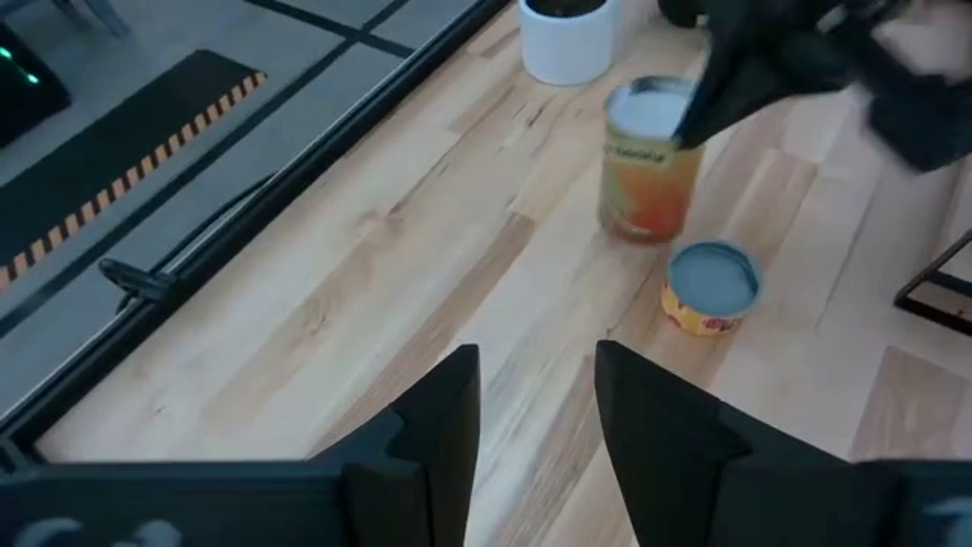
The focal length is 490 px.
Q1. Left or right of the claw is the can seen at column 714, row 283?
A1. right

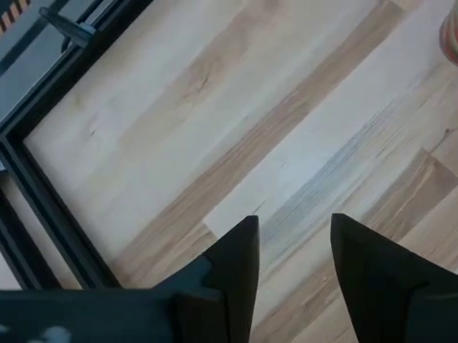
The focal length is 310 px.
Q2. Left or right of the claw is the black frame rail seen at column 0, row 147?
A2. left

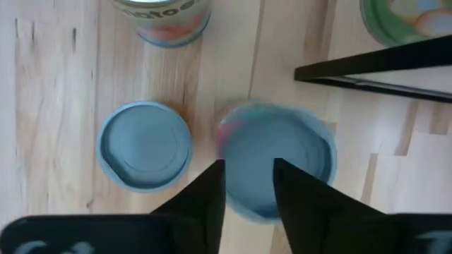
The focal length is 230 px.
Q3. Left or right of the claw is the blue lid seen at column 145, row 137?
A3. left

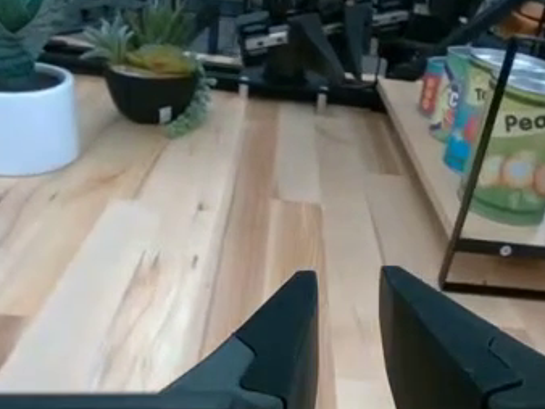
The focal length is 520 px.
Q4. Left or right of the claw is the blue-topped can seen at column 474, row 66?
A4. right

